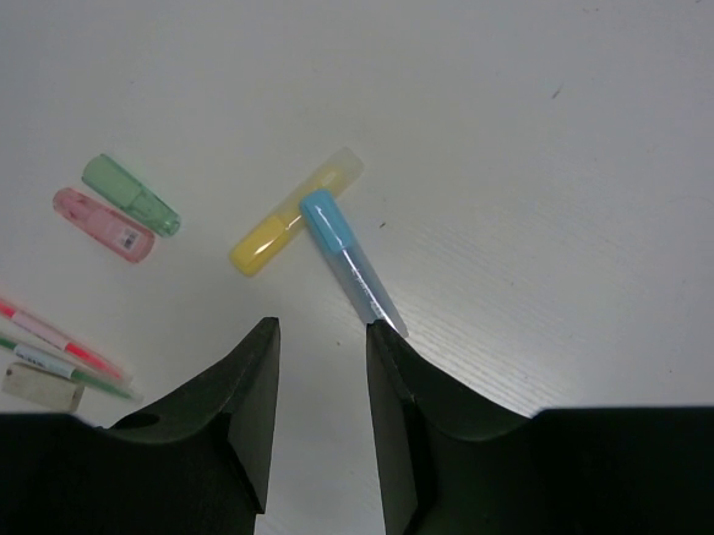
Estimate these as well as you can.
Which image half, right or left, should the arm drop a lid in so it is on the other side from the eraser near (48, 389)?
right
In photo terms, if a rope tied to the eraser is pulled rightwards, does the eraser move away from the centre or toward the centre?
toward the centre
